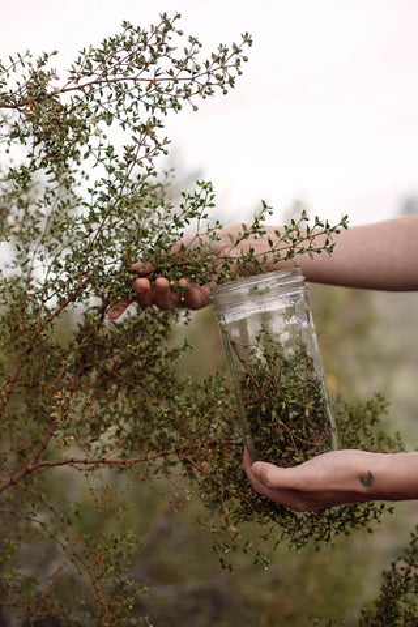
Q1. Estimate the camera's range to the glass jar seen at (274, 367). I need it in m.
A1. Approx. 0.804 meters.

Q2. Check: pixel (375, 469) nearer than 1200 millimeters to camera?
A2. Yes.

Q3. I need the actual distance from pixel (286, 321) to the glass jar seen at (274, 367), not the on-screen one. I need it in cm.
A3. Approx. 5.3 centimeters.

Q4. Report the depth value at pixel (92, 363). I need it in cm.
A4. Approx. 85.9 centimeters.

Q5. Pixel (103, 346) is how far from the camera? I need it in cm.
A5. Approx. 86.0 centimeters.

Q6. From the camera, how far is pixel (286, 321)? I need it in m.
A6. Approx. 0.838 meters.

